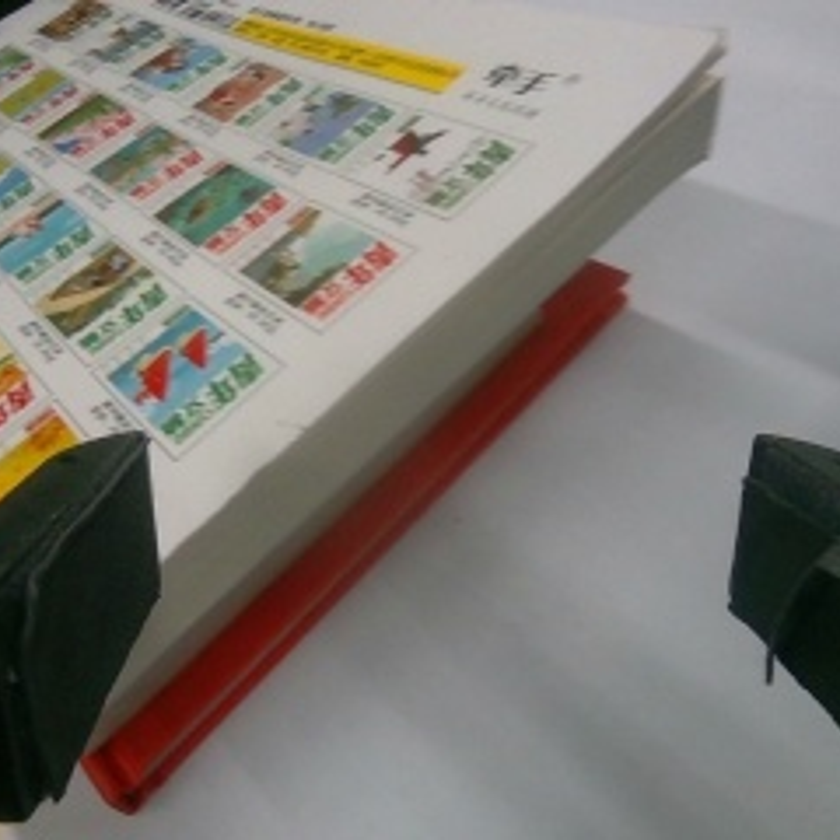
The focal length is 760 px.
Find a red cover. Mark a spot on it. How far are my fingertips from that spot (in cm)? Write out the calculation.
Where the fingertips would meet: pixel (433, 479), depth ≈ 11.2 cm
Red cover: pixel (131, 764), depth ≈ 15.4 cm
Forward = object depth − fingertip depth = 15.4 − 11.2 = 4.2 cm
Right of the fingertips ≈ -5.8 cm
Down from the fingertips ≈ 6.1 cm
Straight-line distance = √(forward² + right² + down²) = √(4.2² + (-5.8)² + 6.1²) = 9.4 cm
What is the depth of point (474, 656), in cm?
16.0
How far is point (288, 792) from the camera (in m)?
0.152
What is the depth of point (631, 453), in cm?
17.9
